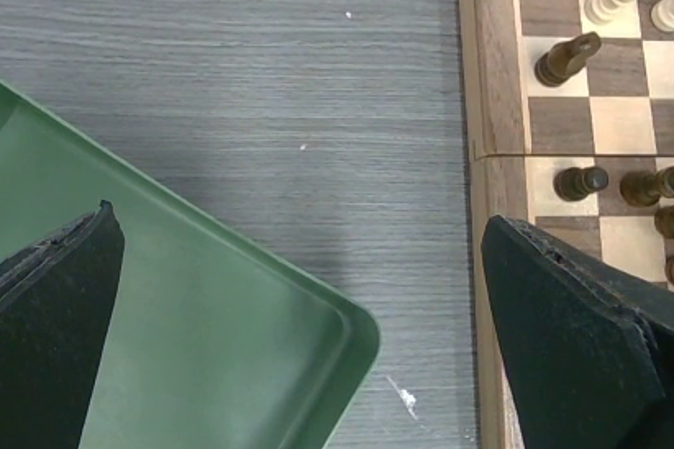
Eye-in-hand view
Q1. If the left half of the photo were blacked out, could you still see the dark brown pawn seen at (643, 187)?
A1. yes

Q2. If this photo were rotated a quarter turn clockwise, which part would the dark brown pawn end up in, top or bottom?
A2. bottom

